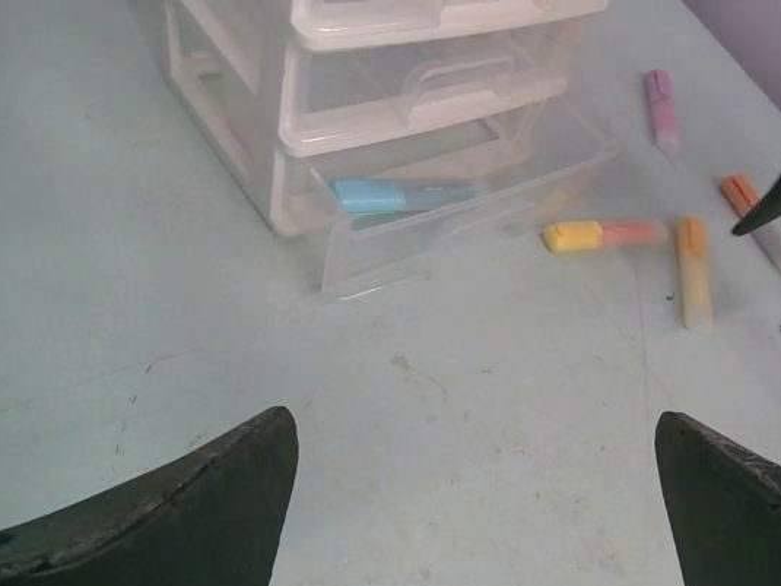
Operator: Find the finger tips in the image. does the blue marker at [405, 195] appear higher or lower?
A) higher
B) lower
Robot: A
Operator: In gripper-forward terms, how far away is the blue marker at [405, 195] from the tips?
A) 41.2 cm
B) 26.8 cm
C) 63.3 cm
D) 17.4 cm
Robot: B
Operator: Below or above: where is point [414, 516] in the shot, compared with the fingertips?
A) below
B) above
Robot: A
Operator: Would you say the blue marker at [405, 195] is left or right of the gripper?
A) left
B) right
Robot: A
